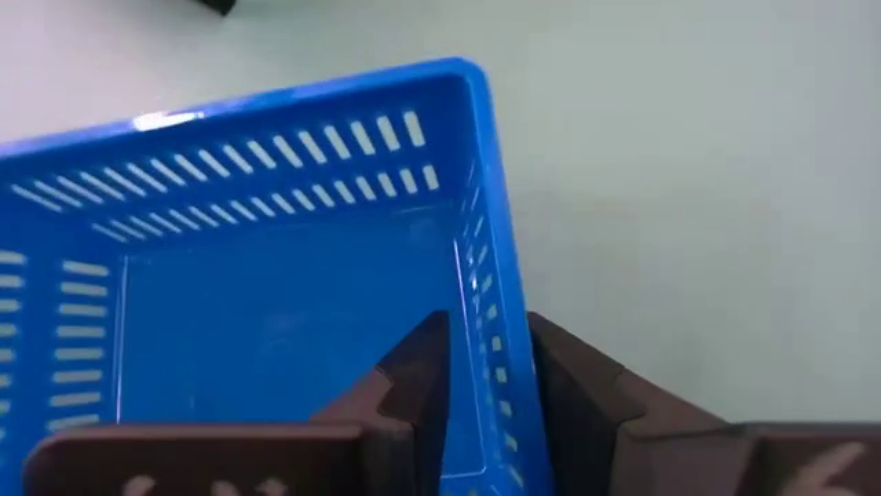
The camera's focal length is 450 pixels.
Along the tool's pointing axis, how far past the tip is the blue basket at x=276, y=303? -> About 4.5 cm
If I wanted my jaws lined up with the blue basket at x=276, y=303, how far would I slide sideways? -> 7.0 cm to the left
